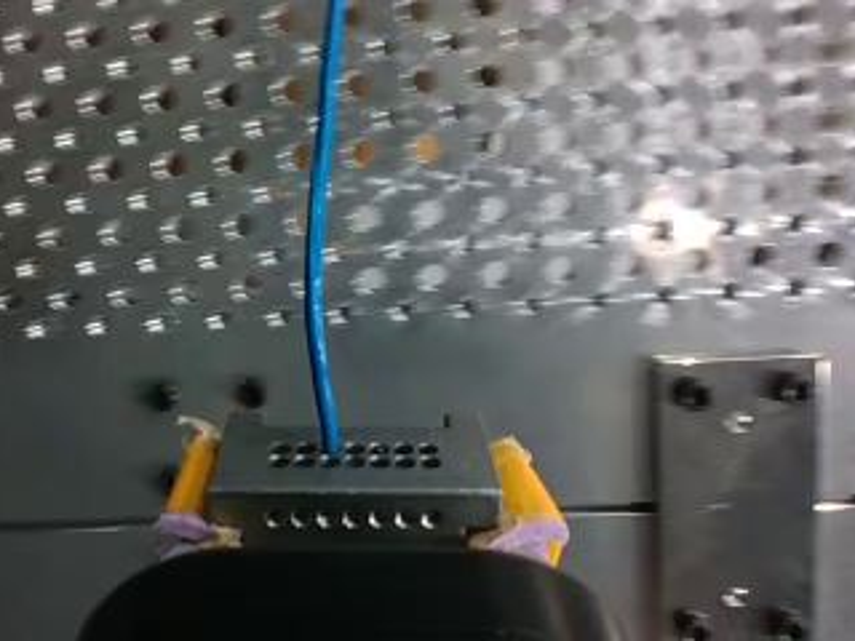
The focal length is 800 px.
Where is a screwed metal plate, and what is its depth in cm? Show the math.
Pixel: (730, 468)
Edges: (653, 498), (816, 498)
Size in pixels = 816 - 653 = 163 px
Real size: about 4.9 cm
Depth = focal length * real size / size in pixels = 800 * 4.9 / 163 = 24.0 cm
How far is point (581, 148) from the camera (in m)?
0.24
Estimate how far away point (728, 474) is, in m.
0.26
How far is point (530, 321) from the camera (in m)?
0.26
